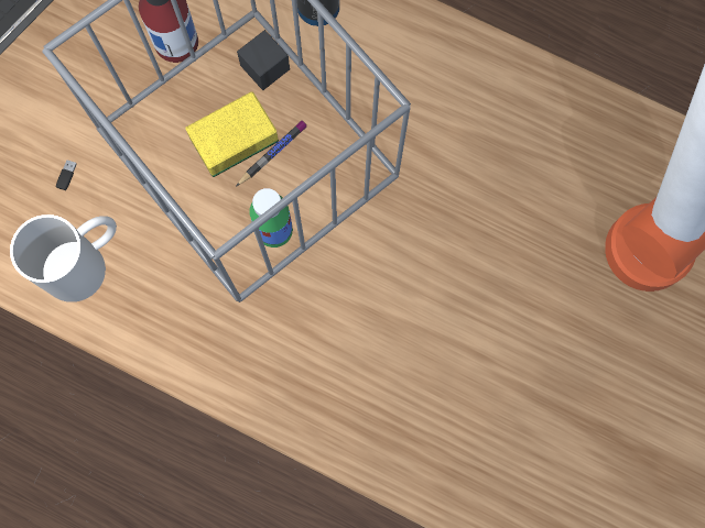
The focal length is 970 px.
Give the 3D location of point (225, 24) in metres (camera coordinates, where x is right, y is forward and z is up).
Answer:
(-0.158, 1.209, 0.297)

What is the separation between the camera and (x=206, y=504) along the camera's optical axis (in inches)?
68.67

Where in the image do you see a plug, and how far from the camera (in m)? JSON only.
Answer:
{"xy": [66, 175], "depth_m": 1.156}

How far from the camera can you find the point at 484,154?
3.849ft

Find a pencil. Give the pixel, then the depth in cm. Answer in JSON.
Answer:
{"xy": [273, 152], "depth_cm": 116.2}

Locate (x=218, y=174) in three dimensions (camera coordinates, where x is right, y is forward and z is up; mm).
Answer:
(-160, 1163, 107)

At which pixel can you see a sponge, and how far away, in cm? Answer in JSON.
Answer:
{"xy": [232, 134], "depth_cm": 113.8}

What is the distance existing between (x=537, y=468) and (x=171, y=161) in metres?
0.56

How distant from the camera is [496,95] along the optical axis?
119.0cm

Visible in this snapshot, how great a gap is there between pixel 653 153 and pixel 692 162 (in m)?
0.32

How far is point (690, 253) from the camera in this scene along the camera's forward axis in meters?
1.01

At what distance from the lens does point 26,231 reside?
1.05 m

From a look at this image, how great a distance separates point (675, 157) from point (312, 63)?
1.593 feet

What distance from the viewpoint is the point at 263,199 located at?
3.408 feet

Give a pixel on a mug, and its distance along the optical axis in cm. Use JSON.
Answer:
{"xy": [56, 252], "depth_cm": 113.8}

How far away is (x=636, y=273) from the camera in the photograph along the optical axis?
1.10 metres

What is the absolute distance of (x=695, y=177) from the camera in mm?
881

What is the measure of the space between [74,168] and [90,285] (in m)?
0.15
